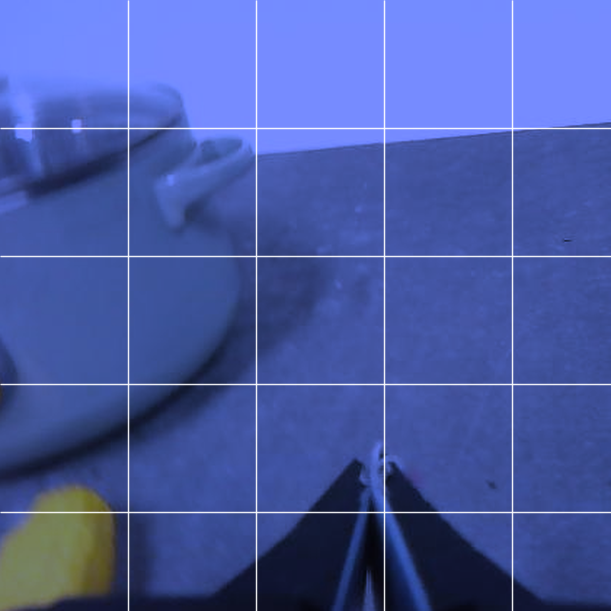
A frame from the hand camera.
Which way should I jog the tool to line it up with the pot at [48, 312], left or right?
Left, judging by the image.
